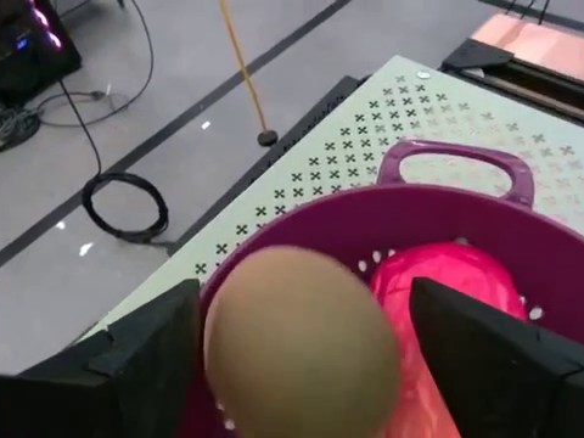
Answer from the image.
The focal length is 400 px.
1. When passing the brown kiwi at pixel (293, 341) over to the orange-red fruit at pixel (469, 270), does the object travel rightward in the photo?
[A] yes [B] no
A
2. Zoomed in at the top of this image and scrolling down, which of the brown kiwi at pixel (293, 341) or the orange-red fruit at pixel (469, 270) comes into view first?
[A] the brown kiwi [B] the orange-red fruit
B
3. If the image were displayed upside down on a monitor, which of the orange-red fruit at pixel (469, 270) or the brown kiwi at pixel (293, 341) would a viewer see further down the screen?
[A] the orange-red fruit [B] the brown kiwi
A
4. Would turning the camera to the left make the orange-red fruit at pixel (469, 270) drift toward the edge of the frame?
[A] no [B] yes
B
